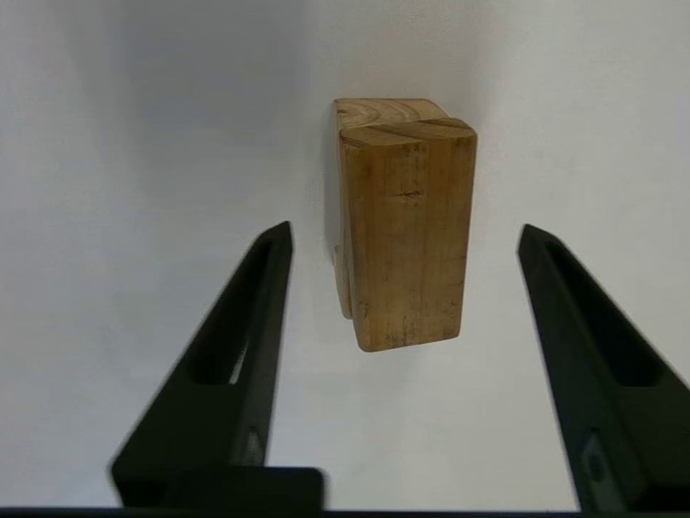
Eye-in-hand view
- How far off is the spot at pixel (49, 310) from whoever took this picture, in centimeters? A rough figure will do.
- The depth is 20 centimeters.
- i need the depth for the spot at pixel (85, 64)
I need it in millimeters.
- Maybe 159 millimeters.
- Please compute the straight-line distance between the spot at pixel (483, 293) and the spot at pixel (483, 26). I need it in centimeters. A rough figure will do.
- 12 centimeters
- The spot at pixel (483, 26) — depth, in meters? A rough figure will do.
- Roughly 0.17 meters.
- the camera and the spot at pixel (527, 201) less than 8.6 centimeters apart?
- no
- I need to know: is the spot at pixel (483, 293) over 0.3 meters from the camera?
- no
